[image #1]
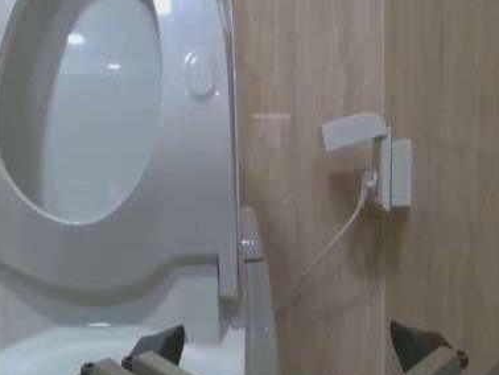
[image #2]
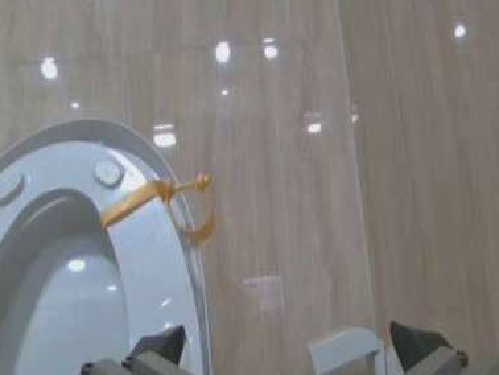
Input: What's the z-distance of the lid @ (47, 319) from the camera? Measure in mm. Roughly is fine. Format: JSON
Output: {"value_mm": 551}
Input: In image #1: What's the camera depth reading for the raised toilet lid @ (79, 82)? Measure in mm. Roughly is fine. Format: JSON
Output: {"value_mm": 586}
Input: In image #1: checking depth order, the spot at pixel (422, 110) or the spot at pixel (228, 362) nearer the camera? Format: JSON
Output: {"value": "spot at pixel (228, 362)"}
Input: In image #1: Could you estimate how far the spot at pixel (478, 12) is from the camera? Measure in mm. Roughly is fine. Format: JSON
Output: {"value_mm": 500}
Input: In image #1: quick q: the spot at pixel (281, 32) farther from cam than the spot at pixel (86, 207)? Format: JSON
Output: {"value": true}
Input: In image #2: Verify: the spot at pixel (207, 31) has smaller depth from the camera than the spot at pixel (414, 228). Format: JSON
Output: {"value": false}
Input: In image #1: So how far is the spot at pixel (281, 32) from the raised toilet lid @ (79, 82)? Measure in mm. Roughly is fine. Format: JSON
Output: {"value_mm": 420}
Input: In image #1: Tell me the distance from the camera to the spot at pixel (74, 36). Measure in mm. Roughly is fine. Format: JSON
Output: {"value_mm": 594}
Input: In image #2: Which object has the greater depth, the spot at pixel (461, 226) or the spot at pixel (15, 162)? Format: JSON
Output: {"value": "spot at pixel (15, 162)"}
